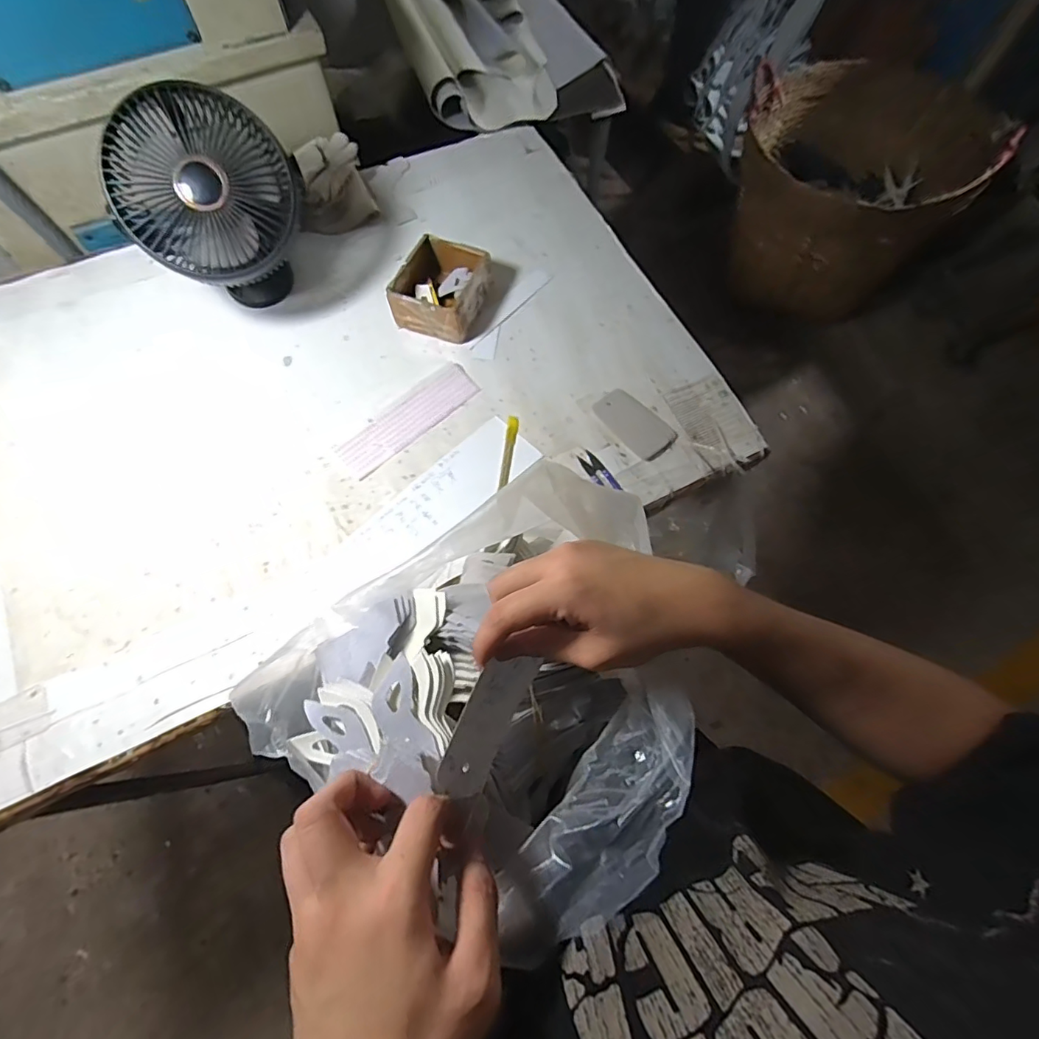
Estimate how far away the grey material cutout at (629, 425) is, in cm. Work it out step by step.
Opposite edges: (601, 397), (665, 452)
Real size ≈ 11.2 cm
Apparent size = √((665 - 601)² + (452 - 397)²) = 84 px
Focal length ≈ 530 px
Distance from the camera = focal length × real size / apparent size = 530 × 11.2 / 84 = 70.7 cm
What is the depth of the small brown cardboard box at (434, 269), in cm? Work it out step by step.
Opposite edges: (451, 241), (422, 335)
Real size ≈ 13.9 cm
Apparent size = √((451 - 422)² + (335 - 241)²) = 98 px
Distance from the camera = focal length × real size / apparent size = 530 × 13.9 / 98 = 75.2 cm
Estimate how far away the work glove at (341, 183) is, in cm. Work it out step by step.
Opposite edges: (314, 138), (347, 232)
Real size ≈ 15.1 cm
Apparent size = √((347 - 314)² + (232 - 138)²) = 100 px
Distance from the camera = focal length × real size / apparent size = 530 × 15.1 / 100 = 80.0 cm
